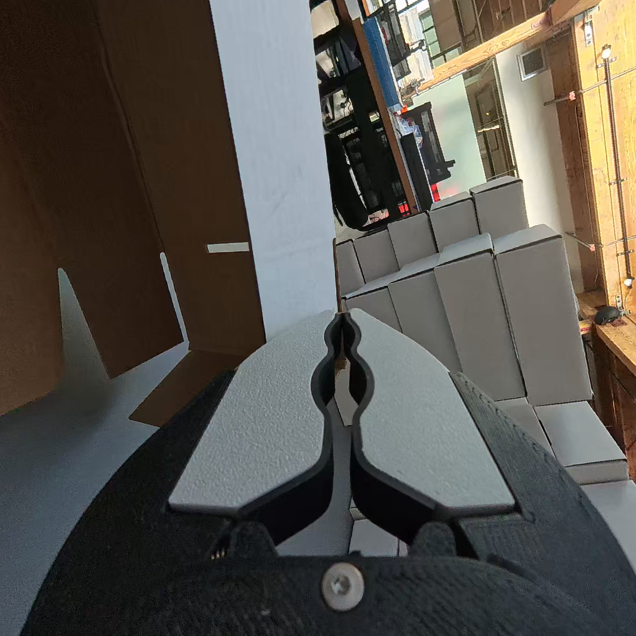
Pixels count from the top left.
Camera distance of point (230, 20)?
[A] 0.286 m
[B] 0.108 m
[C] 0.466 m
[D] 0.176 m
B
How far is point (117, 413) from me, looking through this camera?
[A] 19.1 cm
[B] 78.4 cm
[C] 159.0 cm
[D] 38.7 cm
A
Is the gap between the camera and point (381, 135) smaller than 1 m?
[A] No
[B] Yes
A
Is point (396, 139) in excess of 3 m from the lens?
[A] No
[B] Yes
A
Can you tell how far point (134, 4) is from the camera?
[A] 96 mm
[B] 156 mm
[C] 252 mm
B
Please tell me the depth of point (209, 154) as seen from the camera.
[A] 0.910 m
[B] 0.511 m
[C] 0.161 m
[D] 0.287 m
C
